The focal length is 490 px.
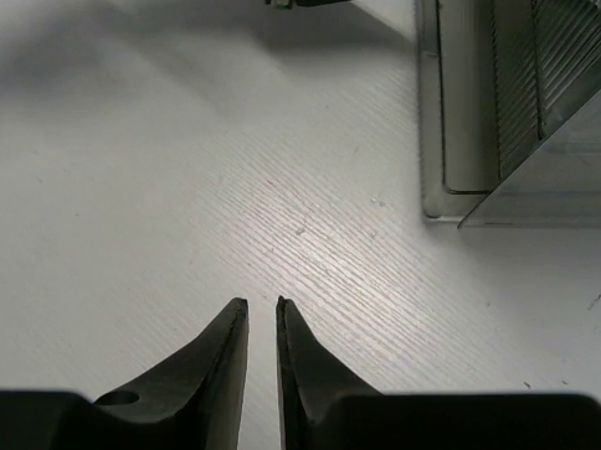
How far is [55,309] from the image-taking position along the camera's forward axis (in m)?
0.31

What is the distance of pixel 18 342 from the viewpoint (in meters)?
0.30

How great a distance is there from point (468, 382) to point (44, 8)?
0.41 m

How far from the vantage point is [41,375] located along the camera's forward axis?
0.29 meters

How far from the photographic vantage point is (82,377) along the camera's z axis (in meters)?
0.29

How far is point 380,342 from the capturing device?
298mm

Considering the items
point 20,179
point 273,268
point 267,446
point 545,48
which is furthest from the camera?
point 20,179

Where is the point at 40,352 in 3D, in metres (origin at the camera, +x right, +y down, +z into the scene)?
(-0.166, 0.081, 0.298)

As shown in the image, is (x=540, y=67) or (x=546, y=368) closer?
(x=540, y=67)

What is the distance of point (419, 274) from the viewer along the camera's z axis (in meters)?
0.31

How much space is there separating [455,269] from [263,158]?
145 millimetres

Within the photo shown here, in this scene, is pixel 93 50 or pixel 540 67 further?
pixel 93 50

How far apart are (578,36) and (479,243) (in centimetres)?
14.9

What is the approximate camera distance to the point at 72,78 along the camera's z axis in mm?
355

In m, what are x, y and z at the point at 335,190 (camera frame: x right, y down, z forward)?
(0.023, -0.023, 0.327)

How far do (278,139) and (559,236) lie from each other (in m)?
0.19

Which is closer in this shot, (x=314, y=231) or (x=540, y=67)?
(x=540, y=67)

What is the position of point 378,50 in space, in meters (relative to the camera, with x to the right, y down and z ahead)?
(0.055, -0.125, 0.357)

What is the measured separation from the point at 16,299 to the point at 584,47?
1.100 ft

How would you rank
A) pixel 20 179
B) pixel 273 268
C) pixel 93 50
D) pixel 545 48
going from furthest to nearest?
1. pixel 93 50
2. pixel 20 179
3. pixel 273 268
4. pixel 545 48

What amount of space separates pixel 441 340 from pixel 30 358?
25.9 cm

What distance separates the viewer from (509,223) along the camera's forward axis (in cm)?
31.3

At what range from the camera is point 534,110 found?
0.22 metres
